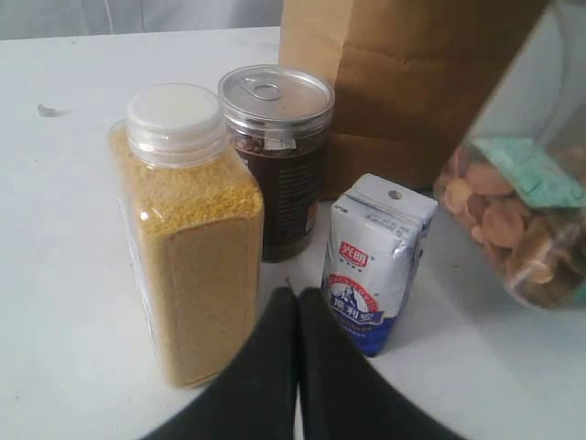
how far to the blue-white carton near (377, 266) from the fingertips
(in inches) Leave out the unit. Answer: 4.6
